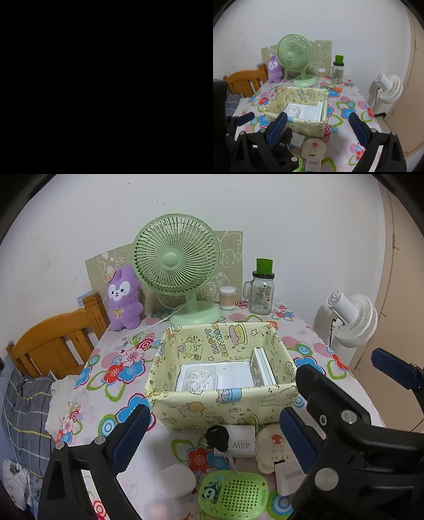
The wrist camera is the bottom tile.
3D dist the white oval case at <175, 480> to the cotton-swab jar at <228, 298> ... 0.524m
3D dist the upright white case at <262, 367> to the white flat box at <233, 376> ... 0.065m
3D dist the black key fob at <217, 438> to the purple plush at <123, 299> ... 0.484m
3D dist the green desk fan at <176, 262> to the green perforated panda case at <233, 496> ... 0.431m
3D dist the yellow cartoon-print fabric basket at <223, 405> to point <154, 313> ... 0.511m
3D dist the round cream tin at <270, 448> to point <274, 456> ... 0.014m
